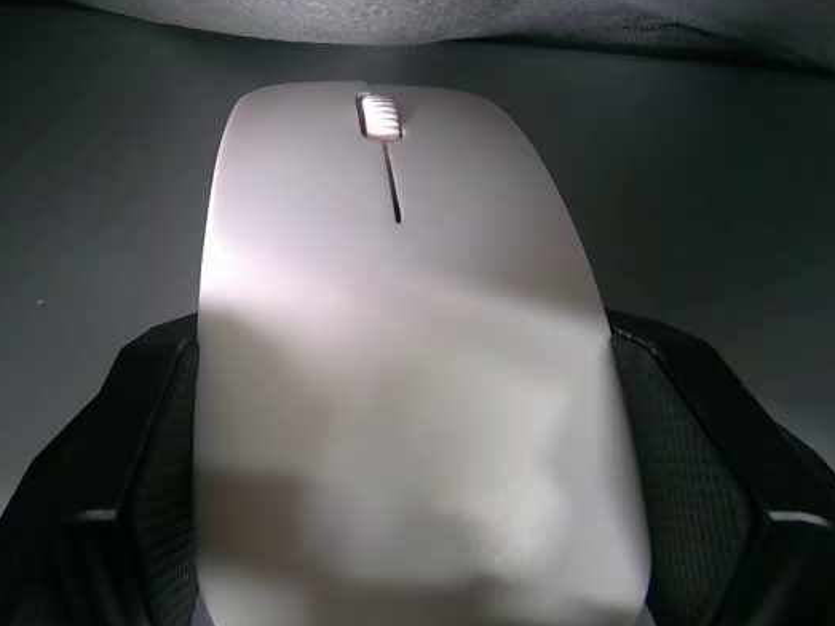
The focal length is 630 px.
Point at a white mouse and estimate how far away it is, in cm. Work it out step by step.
Location: (393, 304)
Endpoints: (198, 368), (613, 368)
Size in pixels = 613 - 198 = 415 px
True size ≈ 5.2 cm
Depth = focal length * true size / size in pixels = 630 * 5.2 / 415 = 7.9 cm
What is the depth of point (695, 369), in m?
0.073
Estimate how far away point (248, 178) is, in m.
0.096
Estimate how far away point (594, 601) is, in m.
0.072
